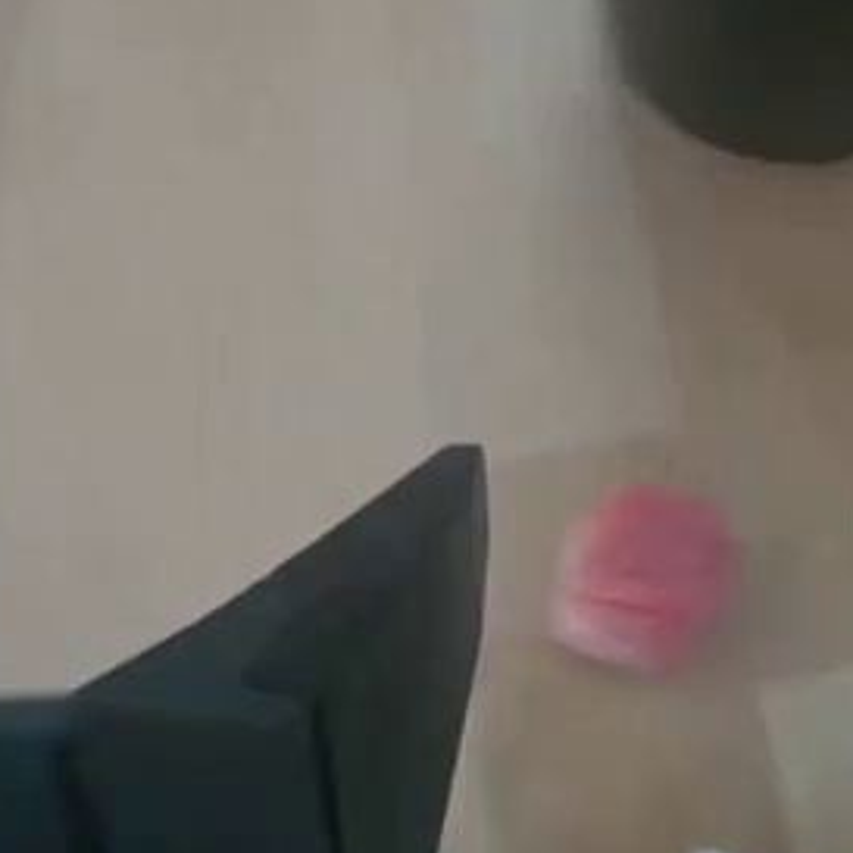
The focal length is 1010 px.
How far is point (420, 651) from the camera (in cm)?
8.3
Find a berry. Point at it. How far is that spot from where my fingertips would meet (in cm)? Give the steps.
Where the fingertips would meet: pixel (663, 521), depth ≈ 10.9 cm
Berry: pixel (648, 576), depth ≈ 16.8 cm
Forward = object depth − fingertip depth = 16.8 − 10.9 = 5.9 cm
Right of the fingertips ≈ 0.3 cm
Down from the fingertips ≈ 1.9 cm
Straight-line distance = √(forward² + right² + down²) = √(5.9² + 0.3² + 1.9²) = 6.2 cm
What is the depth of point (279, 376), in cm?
20.6
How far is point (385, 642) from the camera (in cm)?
7.3
